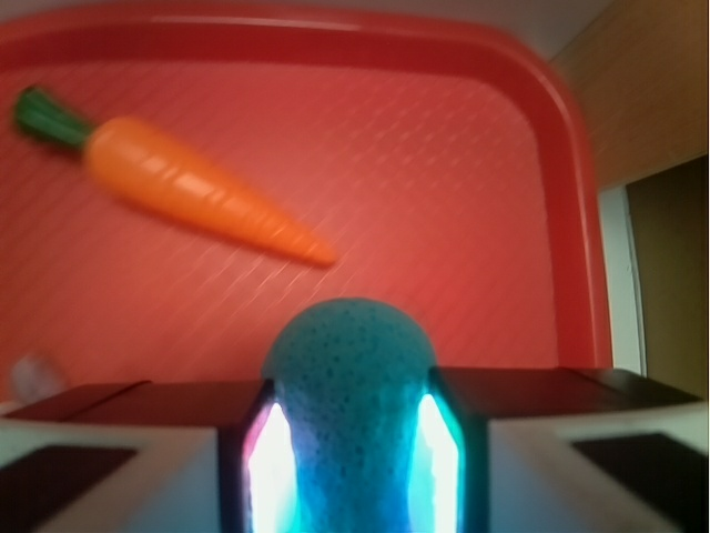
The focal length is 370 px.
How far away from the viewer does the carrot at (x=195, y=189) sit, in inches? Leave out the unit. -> 5.4
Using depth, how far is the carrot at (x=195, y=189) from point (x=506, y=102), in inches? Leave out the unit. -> 6.2
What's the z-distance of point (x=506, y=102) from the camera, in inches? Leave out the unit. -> 7.2
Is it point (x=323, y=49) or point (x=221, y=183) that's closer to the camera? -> point (x=221, y=183)
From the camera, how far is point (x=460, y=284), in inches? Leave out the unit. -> 6.7
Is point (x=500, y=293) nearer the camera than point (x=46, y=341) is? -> No
